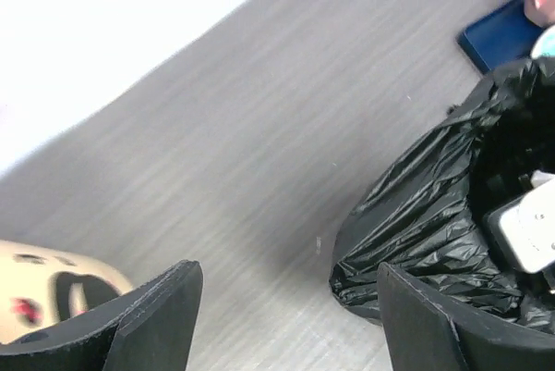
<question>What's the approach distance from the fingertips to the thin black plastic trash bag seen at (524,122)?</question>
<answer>About 0.159m</answer>
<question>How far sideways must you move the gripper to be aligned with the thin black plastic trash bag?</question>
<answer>0.184m to the right</answer>
